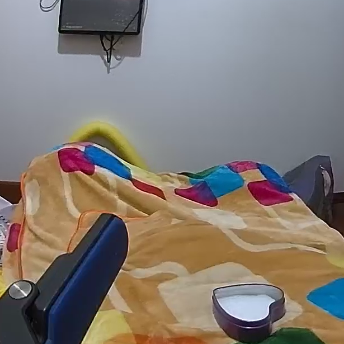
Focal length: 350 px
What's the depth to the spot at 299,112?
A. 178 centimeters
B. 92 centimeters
A. 178 centimeters
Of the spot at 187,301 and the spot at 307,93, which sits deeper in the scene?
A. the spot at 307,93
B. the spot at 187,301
A. the spot at 307,93
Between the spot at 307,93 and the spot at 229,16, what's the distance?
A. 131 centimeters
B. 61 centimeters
B. 61 centimeters
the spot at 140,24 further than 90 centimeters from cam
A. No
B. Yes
B. Yes
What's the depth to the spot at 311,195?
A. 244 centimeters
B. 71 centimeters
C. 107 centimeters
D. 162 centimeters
D. 162 centimeters
